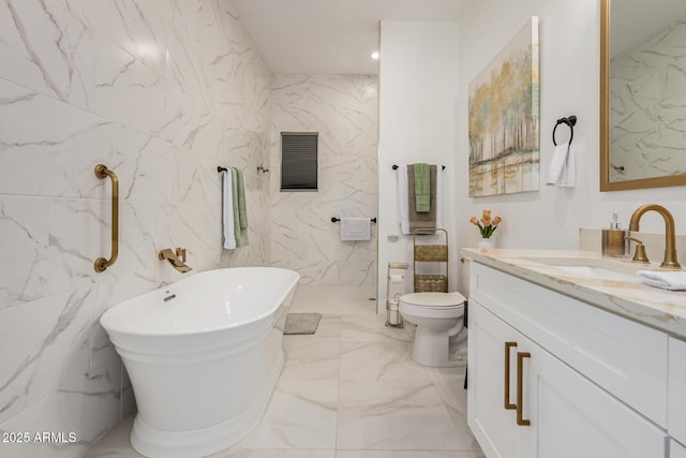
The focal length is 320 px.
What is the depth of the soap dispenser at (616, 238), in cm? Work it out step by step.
Endpoints: (614, 213), (614, 257)
Physical span ~ 16.9 cm
Span in pixels = 257 - 213 = 44 px
Depth = focal length * physical span / span in pixels = 320 * 16.9 / 44 = 122.9 cm
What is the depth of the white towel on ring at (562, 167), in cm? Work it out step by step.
Endpoints: (563, 143), (561, 187)
Physical span ~ 21.6 cm
Span in pixels = sqrt((563 - 561)**2 + (187 - 143)**2) = 44 px
Depth = focal length * physical span / span in pixels = 320 * 21.6 / 44 = 157.1 cm
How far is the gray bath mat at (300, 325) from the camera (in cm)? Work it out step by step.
Endpoints: (285, 323), (319, 323)
Physical span ~ 32.1 cm
Span in pixels = 319 - 285 = 34 px
Depth = focal length * physical span / span in pixels = 320 * 32.1 / 34 = 302.1 cm
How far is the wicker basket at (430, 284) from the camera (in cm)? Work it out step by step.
Endpoints: (413, 283), (448, 283)
Physical span ~ 31.1 cm
Span in pixels = 448 - 413 = 35 px
Depth = focal length * physical span / span in pixels = 320 * 31.1 / 35 = 284.3 cm
